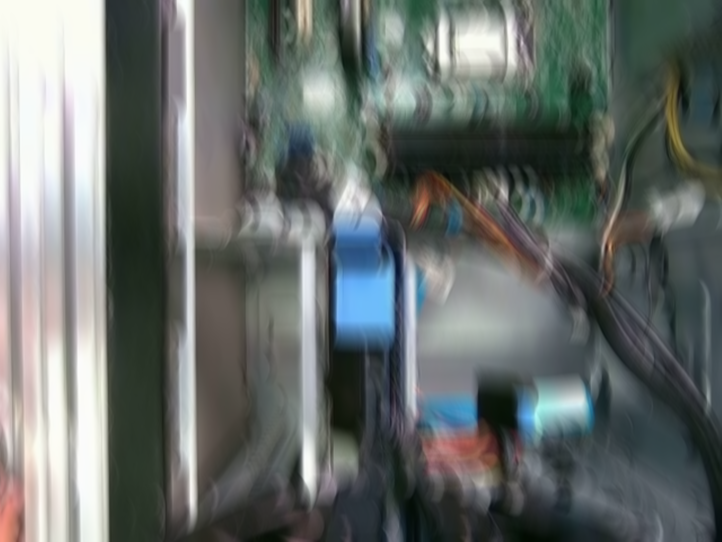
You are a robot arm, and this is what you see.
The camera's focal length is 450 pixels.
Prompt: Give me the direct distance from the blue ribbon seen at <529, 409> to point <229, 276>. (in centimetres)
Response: about 21.4 centimetres

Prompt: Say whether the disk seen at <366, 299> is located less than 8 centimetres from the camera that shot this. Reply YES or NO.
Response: NO

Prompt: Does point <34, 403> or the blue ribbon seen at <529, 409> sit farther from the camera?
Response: point <34, 403>

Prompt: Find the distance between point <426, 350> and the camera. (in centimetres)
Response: about 31.9 centimetres

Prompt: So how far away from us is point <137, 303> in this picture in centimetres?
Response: about 14.4 centimetres

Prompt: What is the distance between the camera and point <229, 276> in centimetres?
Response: about 27.8 centimetres

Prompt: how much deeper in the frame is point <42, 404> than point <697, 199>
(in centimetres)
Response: about 9.7 centimetres

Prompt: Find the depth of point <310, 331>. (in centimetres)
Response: about 16.1 centimetres

